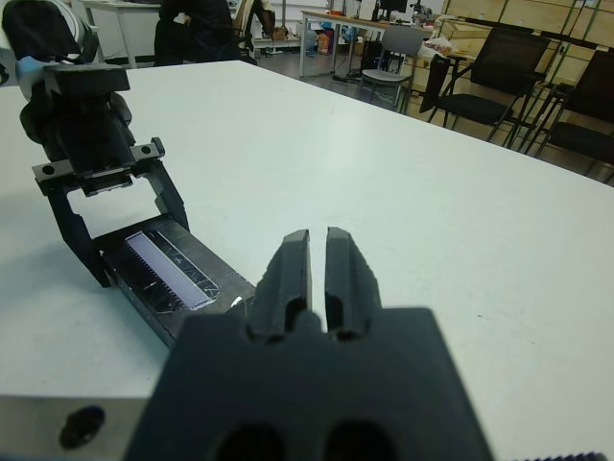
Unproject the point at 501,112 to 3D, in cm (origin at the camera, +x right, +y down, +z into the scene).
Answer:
(122.0, -88.4, 187.1)

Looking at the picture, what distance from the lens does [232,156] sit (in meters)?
0.385

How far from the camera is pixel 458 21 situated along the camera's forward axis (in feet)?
7.363

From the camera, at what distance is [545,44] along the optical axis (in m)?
1.755

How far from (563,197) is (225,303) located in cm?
45.8

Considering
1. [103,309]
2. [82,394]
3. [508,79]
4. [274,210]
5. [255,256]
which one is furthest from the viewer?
[508,79]

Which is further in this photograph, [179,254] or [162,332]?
[179,254]

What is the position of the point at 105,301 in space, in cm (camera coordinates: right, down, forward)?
(-14.9, 3.8, 19.9)

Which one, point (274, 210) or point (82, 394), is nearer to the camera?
point (82, 394)

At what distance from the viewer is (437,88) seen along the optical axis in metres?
2.056

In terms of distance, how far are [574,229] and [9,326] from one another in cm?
52.7

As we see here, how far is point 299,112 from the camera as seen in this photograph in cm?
53.6

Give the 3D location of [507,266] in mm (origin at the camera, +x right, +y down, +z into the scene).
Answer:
(182, 19, 270)

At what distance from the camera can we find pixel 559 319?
0.748ft

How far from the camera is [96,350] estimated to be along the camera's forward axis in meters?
0.173

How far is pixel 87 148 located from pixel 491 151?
21.62 inches

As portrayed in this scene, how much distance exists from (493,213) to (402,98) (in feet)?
8.912

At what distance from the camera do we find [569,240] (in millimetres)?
311

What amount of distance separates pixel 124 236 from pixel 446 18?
3083 mm

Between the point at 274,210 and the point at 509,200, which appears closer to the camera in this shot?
the point at 274,210

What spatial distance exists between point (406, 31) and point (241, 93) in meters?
2.378

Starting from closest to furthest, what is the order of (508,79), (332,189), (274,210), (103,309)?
(103,309) < (274,210) < (332,189) < (508,79)

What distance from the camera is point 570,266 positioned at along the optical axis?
0.277 meters
